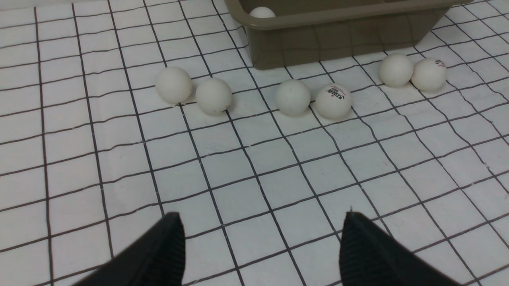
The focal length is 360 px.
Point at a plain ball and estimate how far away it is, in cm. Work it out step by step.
Position in the image: (173, 84)
Edge pixels: (160, 71), (187, 98)
Size in pixels = √((187 - 160)² + (98 - 71)²) = 38 px
Real size ≈ 4.1 cm
Depth = focal length · real size / size in pixels = 360 · 4.1 / 38 = 38.8 cm
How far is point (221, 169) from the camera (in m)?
0.368
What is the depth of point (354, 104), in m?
0.440
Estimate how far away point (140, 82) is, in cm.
43.4
